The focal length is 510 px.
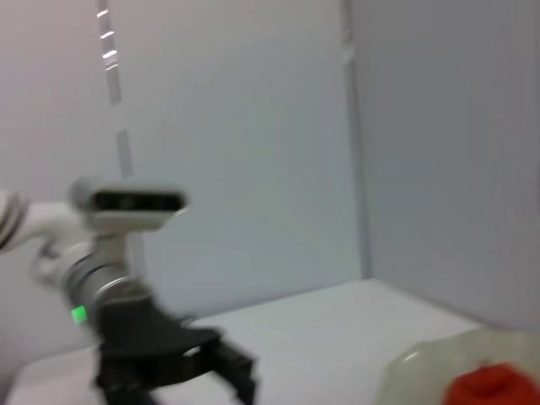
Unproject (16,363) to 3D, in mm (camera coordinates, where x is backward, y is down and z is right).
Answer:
(-799, 248, -402)

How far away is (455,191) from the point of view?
702 millimetres

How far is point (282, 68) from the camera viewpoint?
34.75 inches

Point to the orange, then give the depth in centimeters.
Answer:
(499,384), 43.1 centimeters

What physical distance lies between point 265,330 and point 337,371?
18.6cm

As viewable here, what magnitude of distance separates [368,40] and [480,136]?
0.947 ft

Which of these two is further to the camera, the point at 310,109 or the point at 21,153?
the point at 310,109

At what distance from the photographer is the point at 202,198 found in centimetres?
86.7

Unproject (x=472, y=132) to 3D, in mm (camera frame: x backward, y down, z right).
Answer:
(-654, -91, 250)

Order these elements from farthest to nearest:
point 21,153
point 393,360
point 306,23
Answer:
point 306,23
point 21,153
point 393,360

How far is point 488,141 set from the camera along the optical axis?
0.63m

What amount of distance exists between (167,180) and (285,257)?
253 mm

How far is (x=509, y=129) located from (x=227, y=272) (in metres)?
0.51

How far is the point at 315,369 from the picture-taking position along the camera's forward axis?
63.0cm

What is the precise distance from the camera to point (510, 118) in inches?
23.39

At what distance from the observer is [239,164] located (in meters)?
0.88

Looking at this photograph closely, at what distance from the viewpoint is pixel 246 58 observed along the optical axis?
86.3 cm

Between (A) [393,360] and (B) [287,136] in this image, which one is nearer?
(A) [393,360]
